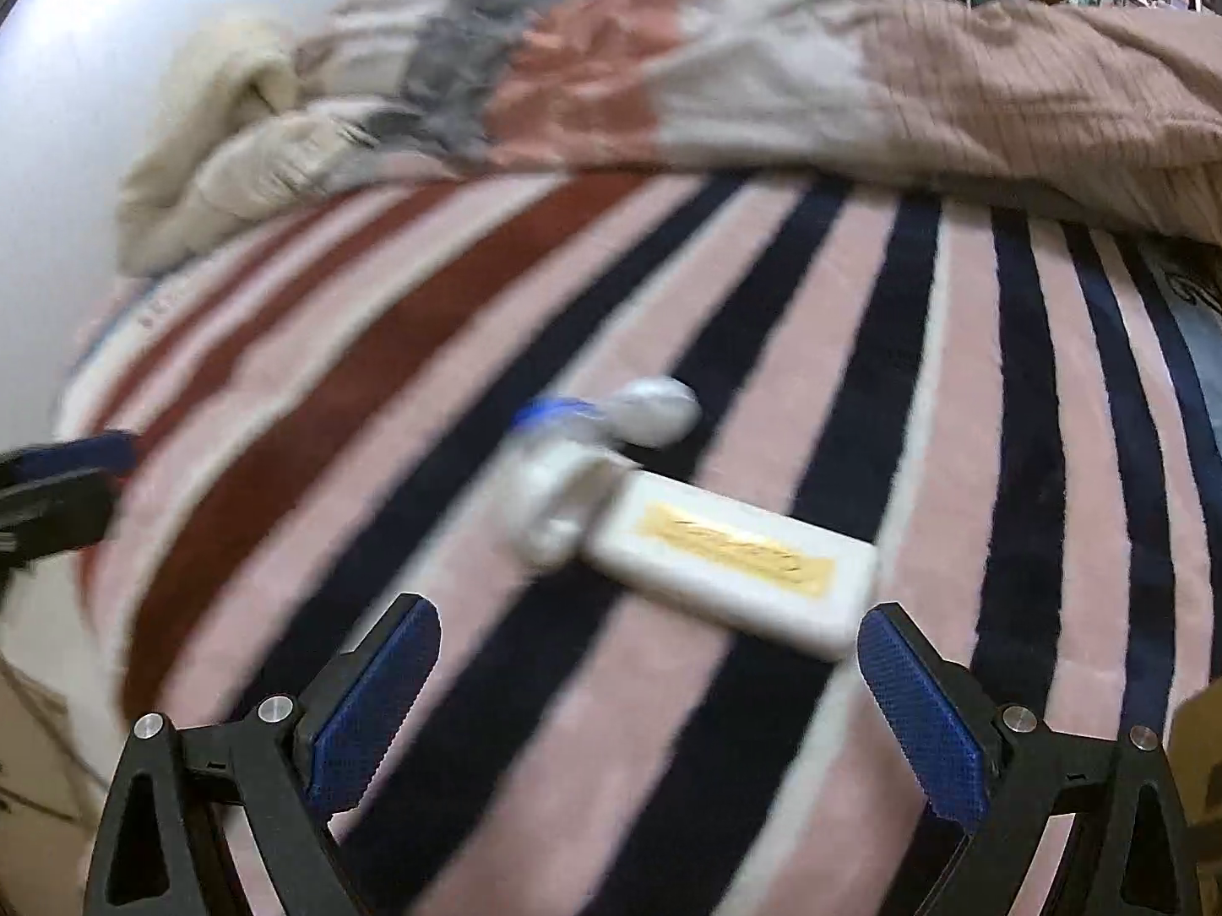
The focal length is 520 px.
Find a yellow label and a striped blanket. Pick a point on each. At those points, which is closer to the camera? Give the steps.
Yellow label: pixel (750, 554), depth ≈ 13.9 cm
Striped blanket: pixel (613, 783), depth ≈ 11.6 cm
Comparison: 11.6 < 13.9
Closer: striped blanket
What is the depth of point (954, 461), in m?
0.165
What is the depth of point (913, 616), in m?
0.133
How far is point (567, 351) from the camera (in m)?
0.220
